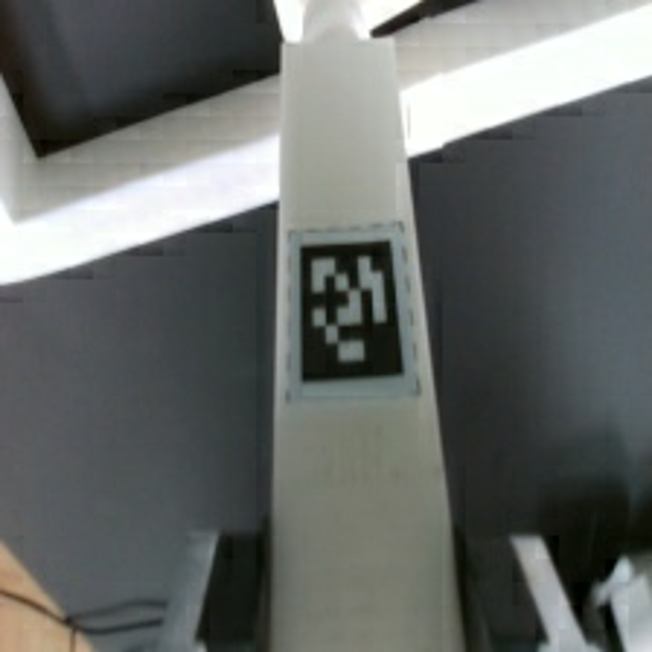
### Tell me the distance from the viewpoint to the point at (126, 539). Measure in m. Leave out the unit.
0.400

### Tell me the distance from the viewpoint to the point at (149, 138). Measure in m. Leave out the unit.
0.227

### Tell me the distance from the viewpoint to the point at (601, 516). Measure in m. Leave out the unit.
0.431

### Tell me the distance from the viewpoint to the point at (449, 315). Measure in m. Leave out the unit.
0.308

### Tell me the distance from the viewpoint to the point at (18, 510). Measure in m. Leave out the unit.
0.371

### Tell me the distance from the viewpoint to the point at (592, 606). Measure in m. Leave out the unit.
0.488

